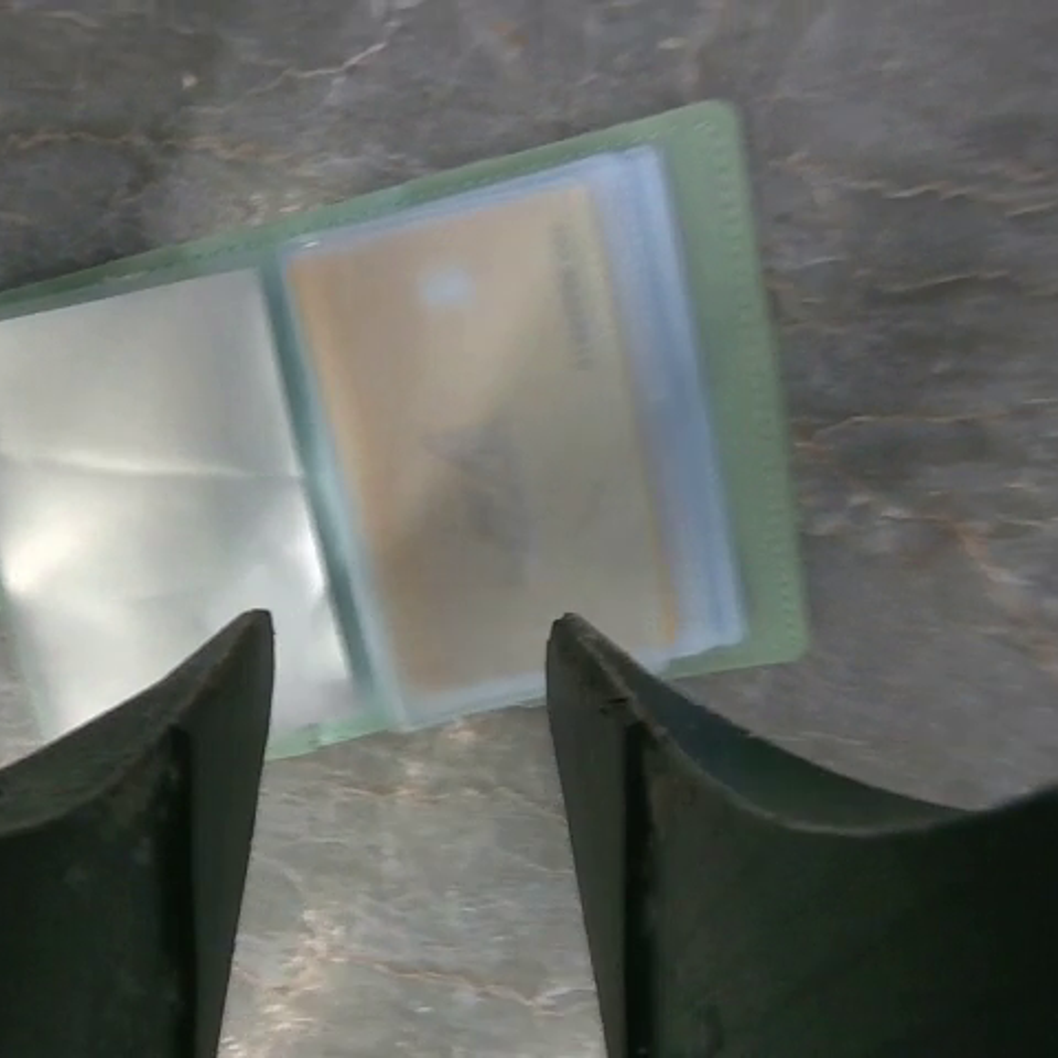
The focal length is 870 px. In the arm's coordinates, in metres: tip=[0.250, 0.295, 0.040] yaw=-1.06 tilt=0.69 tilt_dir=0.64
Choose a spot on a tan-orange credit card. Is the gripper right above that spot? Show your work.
Tan-orange credit card: pixel (463, 340)
Where the gripper would land: (417, 605)
Gap right in the picture ≈ 0.008 m
Gap up in the picture ≈ 0.049 m
Picture right, in the arm's axes = (cos(yaw), sin(yaw)) = (cos(-1.06), sin(-1.06)) = (0.489, -0.872)
Picture up, in the arm's axes = (-sin(yaw), cos(yaw)) = (0.872, 0.489)
Move = gap right × picture right + gap up × picture up = 0.008 × (0.489, -0.872) + 0.049 × (0.872, 0.489) = (0.047, 0.017) m
Goal = tip + move = (0.250, 0.295) + (0.047, 0.017) = (0.297, 0.312) m
Distance to move = √(0.047² + 0.017²) = 0.050 m
Lined up (within 0.02 m)? 0.050 ≥ 0.02, so no
